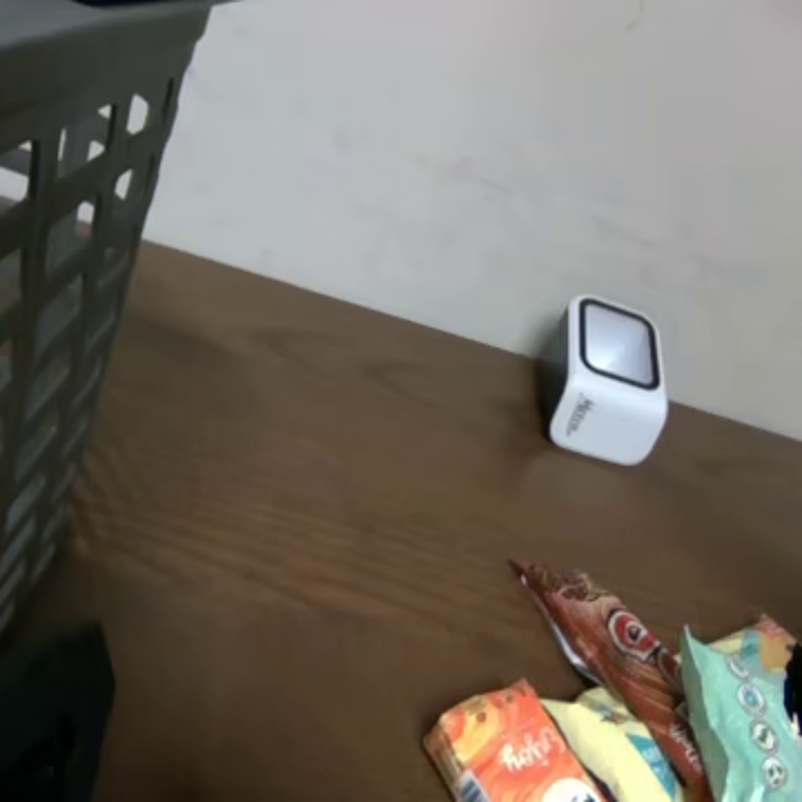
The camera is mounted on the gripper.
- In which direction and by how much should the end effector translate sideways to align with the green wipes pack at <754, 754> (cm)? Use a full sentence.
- Laterally, the green wipes pack at <754, 754> lies away from the gripper tips by 12.9 centimetres to the right.
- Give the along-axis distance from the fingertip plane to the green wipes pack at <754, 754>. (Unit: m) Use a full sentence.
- For the fingertips to be even with the green wipes pack at <754, 754>, the arm must advance 0.138 metres.
